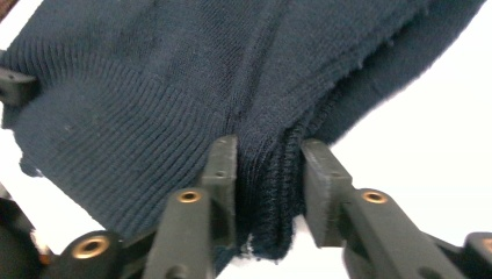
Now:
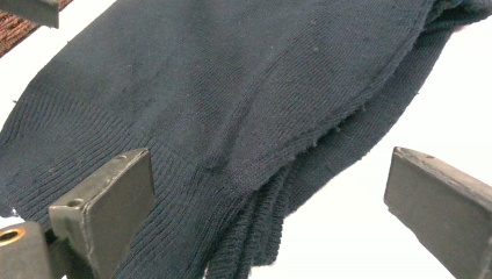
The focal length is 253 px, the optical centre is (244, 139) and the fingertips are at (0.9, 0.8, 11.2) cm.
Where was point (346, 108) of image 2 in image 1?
[402, 14]
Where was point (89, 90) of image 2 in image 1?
[84, 37]
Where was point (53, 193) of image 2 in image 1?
[73, 151]
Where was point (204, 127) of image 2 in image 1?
[226, 66]
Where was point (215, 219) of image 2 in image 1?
[246, 168]
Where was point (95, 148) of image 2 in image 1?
[109, 102]
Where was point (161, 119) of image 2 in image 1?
[176, 62]
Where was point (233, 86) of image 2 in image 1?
[253, 14]
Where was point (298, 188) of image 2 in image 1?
[338, 117]
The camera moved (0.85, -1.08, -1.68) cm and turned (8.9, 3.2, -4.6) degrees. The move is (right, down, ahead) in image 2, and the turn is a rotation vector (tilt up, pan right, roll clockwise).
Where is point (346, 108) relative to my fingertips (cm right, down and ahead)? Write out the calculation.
Match in image 1: (402, 14)
Lens distortion: small
Without the rotation = (402, 14) rotated by (-8.9, -3.2, 4.6) degrees = (382, 74)
Parallax in x = 382 − 346 = 36 px
Pixels from centre = 382 − 244 = 138 px
Depth = (focal length × move right − pixels from centre × move ahead) ÷ parallax = (253 × 0.85 − 138 × (-1.68)) ÷ 36 = (215.05 − (-231.84)) ÷ 36 = 446.89 ÷ 36 = 12.4 cm
Right of the camera = (x − centre x) × depth ÷ focal length = (346 − 244) × 12.4 ÷ 253 = 5.0 cm
Down from the camera = (y − centre y) × depth ÷ focal length = (108 − 139) × 12.4 ÷ 253 = -1.5 cm
Offset = (right, down, depth) − fingertips = (5.0, -1.5, 12.4) − (0.9, 0.8, 11.2) = (4.1, -2.3, 1.2) cm
If I closed now, would that point be between the fingertips? no
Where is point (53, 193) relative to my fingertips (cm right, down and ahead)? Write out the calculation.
Match in image 1: (73, 151)
Lens distortion: small
Without the rotation = (73, 151) rotated by (-8.9, -3.2, 4.6) degrees = (47, 177)
Parallax in y = 177 − 193 = -16 px
Pixels from centre = 177 − 139 = 38 px
Depth = (focal length × move down − pixels from centre × move ahead) ÷ parallax = (253 × (-1.08) − 38 × (-1.68)) ÷ (-16) = (-273.24 − (-63.84)) ÷ (-16) = -209.4 ÷ (-16) = 13.1 cm
Right of the camera = (x − centre x) × depth ÷ focal length = (53 − 244) × 13.1 ÷ 253 = -9.9 cm
Down from the camera = (y − centre y) × depth ÷ focal length = (193 − 139) × 13.1 ÷ 253 = 2.8 cm
Offset = (right, down, depth) − fingertips = (-9.9, 2.8, 13.1) − (0.9, 0.8, 11.2) = (-10.8, 2.0, 1.9) cm
If I closed now, would that point be between the fingertips? no
